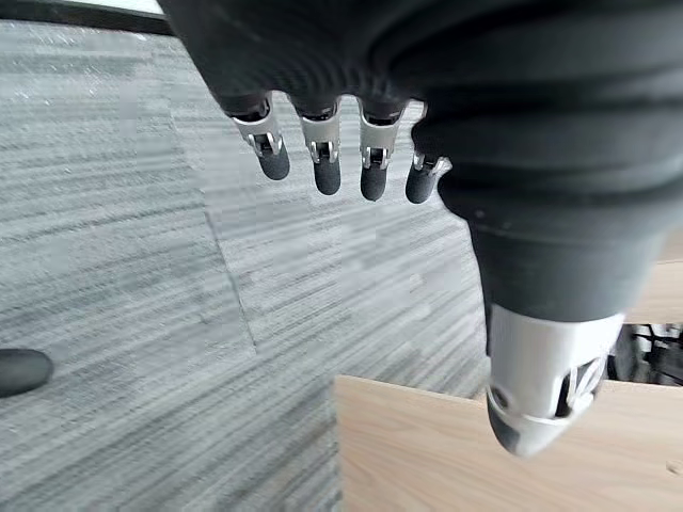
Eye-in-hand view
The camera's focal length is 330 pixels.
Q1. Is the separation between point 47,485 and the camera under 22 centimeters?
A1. No.

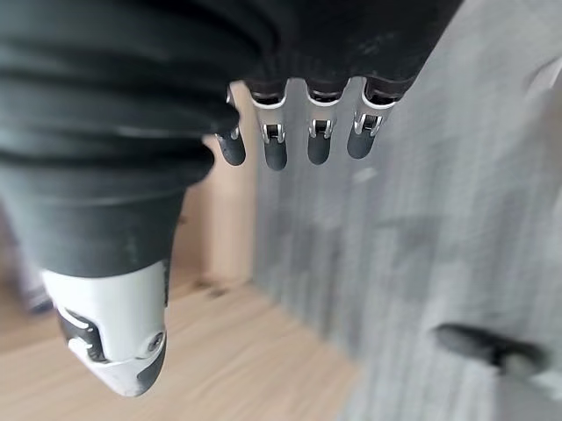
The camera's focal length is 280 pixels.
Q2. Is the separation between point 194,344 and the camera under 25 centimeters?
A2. No.

